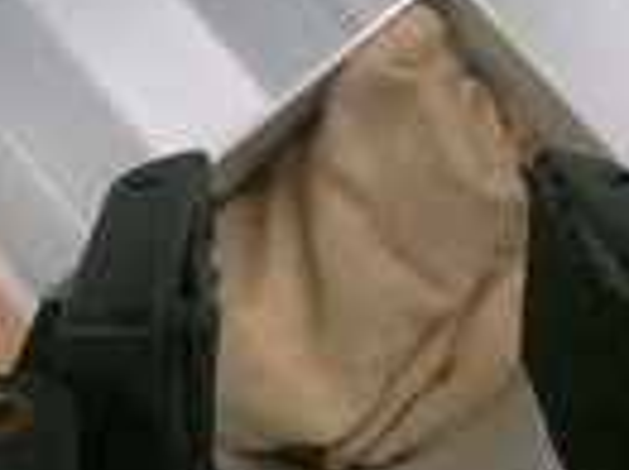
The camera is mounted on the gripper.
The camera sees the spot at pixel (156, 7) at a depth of 20.9 cm.
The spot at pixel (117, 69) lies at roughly 20.7 cm from the camera.
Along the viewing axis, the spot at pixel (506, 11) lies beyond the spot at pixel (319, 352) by 4.6 cm.
